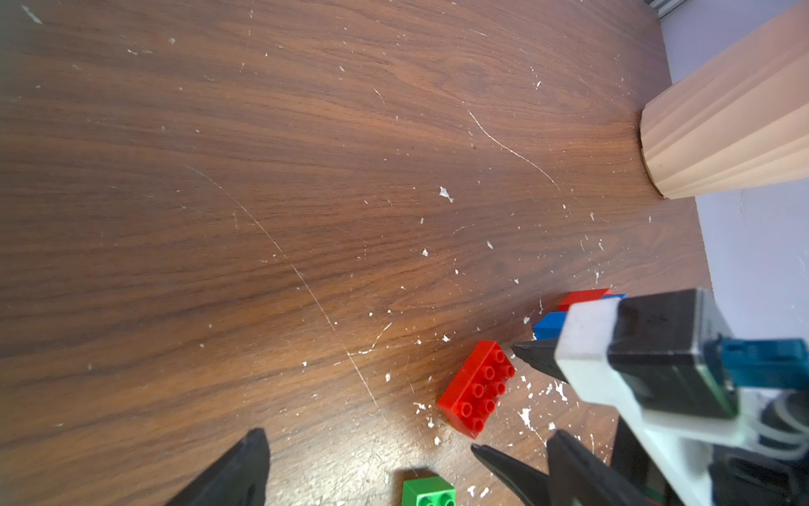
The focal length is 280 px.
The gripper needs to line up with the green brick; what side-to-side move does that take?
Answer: Maybe 1.6 cm to the right.
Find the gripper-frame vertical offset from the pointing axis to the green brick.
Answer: Should be 12.1 cm down.
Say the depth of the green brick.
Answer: Roughly 18.9 cm.
